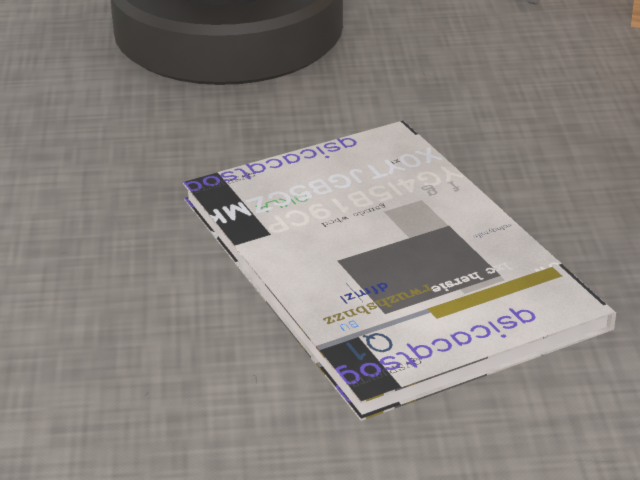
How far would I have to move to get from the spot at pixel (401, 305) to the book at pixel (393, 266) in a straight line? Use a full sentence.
The vector from the spot at pixel (401, 305) to the book at pixel (393, 266) has a length of 1.1 inches.
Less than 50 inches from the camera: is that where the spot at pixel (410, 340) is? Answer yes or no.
Yes.
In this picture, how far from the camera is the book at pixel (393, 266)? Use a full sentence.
The book at pixel (393, 266) appears at a camera distance of 24.8 inches.
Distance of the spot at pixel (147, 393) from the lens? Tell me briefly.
The spot at pixel (147, 393) sits 22.9 inches from the camera.
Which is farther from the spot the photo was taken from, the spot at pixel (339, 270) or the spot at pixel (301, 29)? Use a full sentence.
Of the spot at pixel (339, 270) and the spot at pixel (301, 29), the one with the larger depth is the spot at pixel (301, 29).
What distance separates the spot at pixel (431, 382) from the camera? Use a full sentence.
The distance between the lens and the spot at pixel (431, 382) is 22.7 inches.
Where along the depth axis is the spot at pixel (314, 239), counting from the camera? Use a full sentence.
The camera depth at the spot at pixel (314, 239) is 25.5 inches.
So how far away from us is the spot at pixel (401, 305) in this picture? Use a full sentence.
The z-distance from the camera to the spot at pixel (401, 305) is 24.0 inches.
